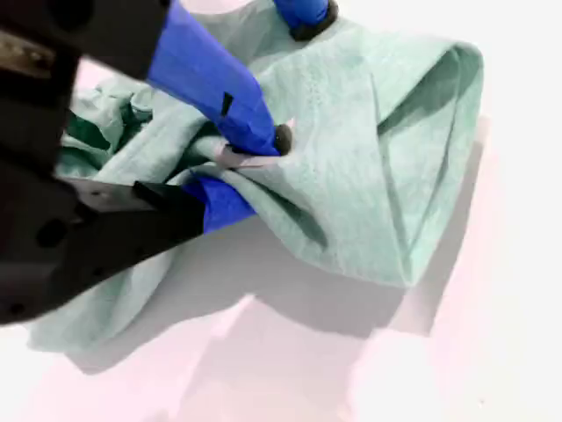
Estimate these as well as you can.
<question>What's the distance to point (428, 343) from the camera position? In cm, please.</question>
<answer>12.5</answer>
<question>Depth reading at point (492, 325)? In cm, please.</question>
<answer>12.0</answer>
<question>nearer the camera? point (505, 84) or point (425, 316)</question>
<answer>point (425, 316)</answer>
